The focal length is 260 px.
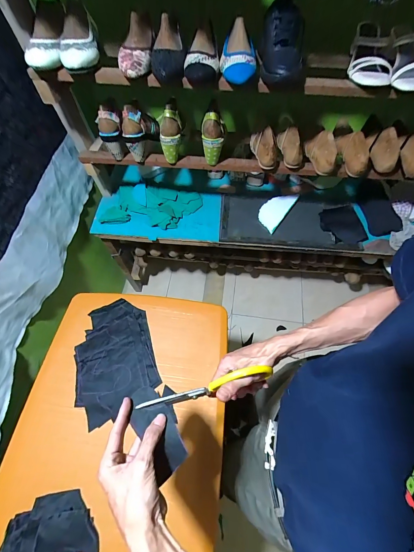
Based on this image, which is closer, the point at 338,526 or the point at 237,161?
the point at 338,526

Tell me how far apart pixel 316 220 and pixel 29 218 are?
1012mm

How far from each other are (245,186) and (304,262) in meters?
0.45

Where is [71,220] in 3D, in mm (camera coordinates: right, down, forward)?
(-517, -214, 990)

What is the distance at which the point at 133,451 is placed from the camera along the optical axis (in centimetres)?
38.4

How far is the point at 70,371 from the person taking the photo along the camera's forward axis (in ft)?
2.25

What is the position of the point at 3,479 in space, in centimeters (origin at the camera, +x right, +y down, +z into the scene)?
(-46.3, 46.5, 60.6)

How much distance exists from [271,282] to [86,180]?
1140mm

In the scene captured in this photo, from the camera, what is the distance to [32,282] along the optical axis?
0.79 metres

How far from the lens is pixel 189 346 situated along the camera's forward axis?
71.1cm

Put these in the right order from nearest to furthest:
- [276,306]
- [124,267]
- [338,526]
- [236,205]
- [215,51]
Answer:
[338,526], [215,51], [236,205], [124,267], [276,306]

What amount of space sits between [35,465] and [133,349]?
1.048 feet

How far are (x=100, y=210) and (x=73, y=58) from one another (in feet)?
1.73

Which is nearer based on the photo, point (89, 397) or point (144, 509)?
point (144, 509)

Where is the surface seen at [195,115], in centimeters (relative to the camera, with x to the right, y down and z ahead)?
(-3.6, -54.4, 86.2)

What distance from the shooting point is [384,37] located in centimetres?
61.2

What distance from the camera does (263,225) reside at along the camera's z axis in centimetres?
102.3

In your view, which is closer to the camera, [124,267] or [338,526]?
[338,526]

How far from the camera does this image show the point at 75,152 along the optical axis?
0.95 meters

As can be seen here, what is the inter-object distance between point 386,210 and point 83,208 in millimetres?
1241

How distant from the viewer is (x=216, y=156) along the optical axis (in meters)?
0.80

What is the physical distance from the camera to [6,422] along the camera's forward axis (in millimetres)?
739

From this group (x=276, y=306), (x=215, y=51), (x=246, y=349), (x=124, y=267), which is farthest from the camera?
(x=276, y=306)
